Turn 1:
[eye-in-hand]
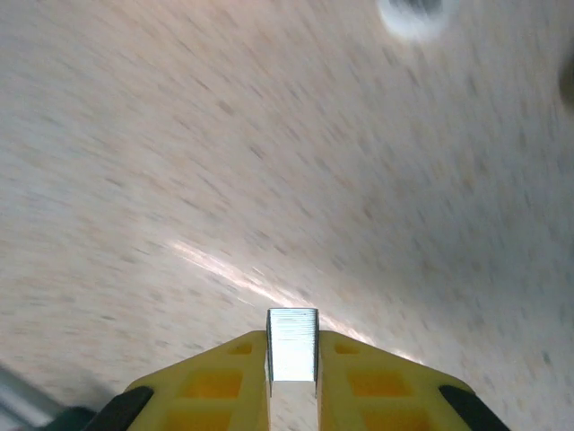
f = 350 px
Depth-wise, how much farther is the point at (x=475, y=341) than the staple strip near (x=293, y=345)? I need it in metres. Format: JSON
{"result_m": 0.051}
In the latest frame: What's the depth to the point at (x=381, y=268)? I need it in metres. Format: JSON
{"result_m": 0.143}
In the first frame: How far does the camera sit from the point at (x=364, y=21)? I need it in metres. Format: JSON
{"result_m": 0.135}
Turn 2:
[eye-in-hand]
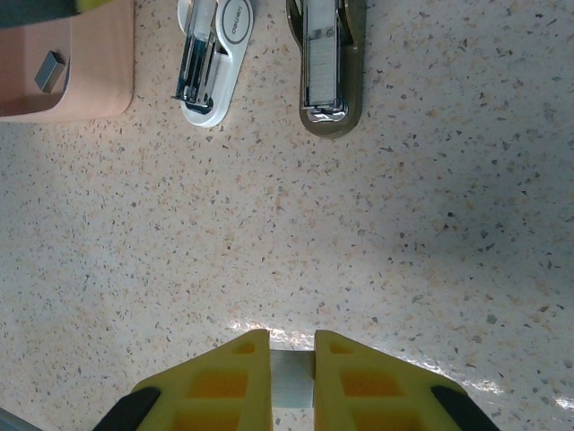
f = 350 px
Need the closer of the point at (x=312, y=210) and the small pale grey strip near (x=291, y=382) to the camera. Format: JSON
{"result": "small pale grey strip near (x=291, y=382)"}
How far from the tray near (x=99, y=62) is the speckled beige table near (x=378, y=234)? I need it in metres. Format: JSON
{"result_m": 0.172}
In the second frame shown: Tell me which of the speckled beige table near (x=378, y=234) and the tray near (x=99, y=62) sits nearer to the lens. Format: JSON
{"result": "speckled beige table"}
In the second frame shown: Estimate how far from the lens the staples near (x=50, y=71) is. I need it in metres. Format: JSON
{"result_m": 0.241}
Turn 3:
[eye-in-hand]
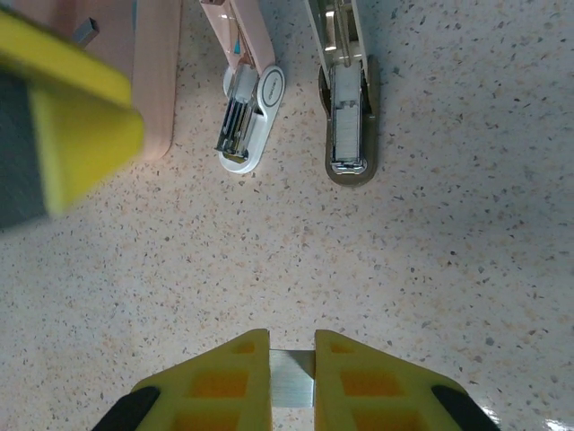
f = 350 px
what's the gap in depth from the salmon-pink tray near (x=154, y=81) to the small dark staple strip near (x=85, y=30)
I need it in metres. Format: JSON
{"result_m": 0.057}
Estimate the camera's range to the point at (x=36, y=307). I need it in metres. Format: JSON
{"result_m": 0.307}
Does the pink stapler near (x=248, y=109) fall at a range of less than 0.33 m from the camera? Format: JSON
{"result": true}
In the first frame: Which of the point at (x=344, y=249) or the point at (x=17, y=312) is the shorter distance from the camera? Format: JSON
{"result": "point at (x=344, y=249)"}
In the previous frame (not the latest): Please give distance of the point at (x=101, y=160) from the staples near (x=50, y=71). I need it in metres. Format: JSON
{"result_m": 0.075}
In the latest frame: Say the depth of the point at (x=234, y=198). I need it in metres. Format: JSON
{"result_m": 0.226}
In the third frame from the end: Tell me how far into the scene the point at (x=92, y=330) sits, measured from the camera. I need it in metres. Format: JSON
{"result_m": 0.189}
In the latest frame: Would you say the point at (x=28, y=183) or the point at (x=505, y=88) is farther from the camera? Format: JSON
{"result": "point at (x=505, y=88)"}
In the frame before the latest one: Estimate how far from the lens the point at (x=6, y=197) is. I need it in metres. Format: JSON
{"result_m": 0.288}
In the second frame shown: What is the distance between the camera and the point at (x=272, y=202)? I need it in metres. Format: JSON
{"result_m": 0.179}
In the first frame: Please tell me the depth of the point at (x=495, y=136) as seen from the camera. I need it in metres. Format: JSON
{"result_m": 0.127}
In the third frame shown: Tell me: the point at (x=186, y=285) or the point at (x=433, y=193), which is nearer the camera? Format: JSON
{"result": "point at (x=433, y=193)"}
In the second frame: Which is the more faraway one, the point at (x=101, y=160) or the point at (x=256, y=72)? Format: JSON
{"result": "point at (x=101, y=160)"}
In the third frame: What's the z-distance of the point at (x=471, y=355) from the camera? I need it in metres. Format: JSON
{"result_m": 0.168}
